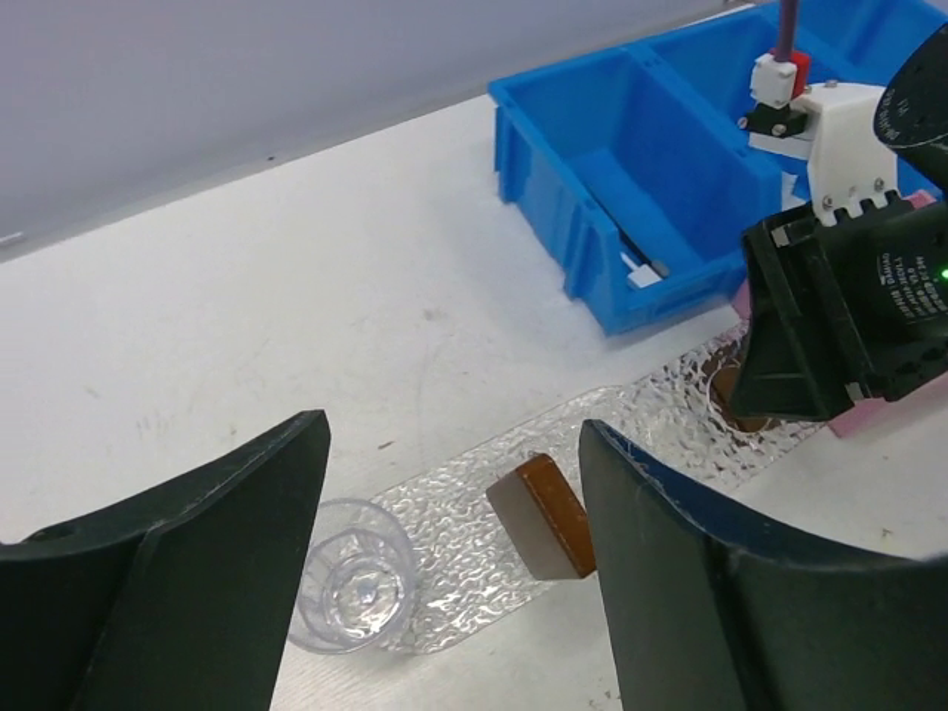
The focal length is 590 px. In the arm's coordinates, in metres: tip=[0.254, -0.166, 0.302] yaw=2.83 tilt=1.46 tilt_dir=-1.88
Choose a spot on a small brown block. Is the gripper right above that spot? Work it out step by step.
Small brown block: pixel (535, 502)
Going straight down, the gripper lands at: (465, 620)
Offset right in the image ~ 0.034 m
Offset up in the image ~ 0.028 m
Image right, in the arm's axes = (cos(yaw), sin(yaw)) = (cos(2.83), sin(2.83)) = (-0.952, 0.307)
Image up, in the arm's axes = (-sin(yaw), cos(yaw)) = (-0.307, -0.952)
Move = offset right * image right + offset up * image up = 0.034 * (-0.952, 0.307) + 0.028 * (-0.307, -0.952) = (-0.041, -0.016) m
New position = tip + move = (0.254, -0.166) + (-0.041, -0.016) = (0.213, -0.182) m
Length of the move = sqrt((-0.041)**2 + (-0.016)**2) = 0.044 m
Lined up (within 0.02 m)? 0.044 >= 0.02, so no
